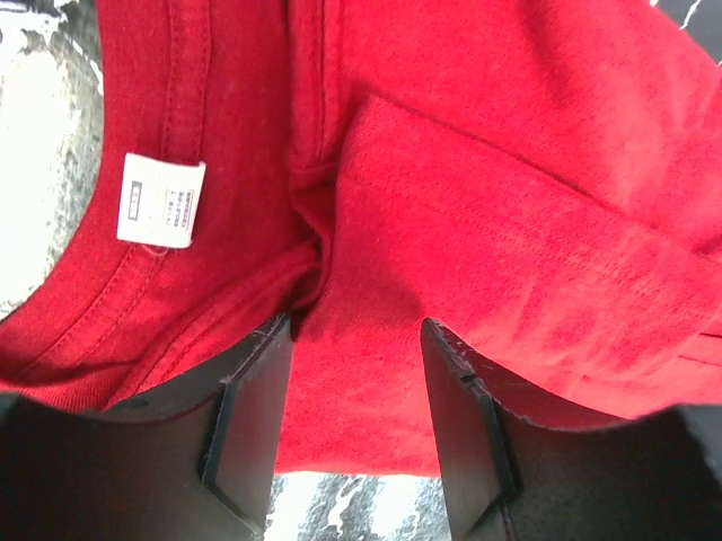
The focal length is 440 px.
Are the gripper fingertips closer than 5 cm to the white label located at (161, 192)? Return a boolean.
false
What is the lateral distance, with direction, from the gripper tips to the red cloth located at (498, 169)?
4.9 cm right
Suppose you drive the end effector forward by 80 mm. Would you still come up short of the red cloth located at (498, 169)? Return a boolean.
false
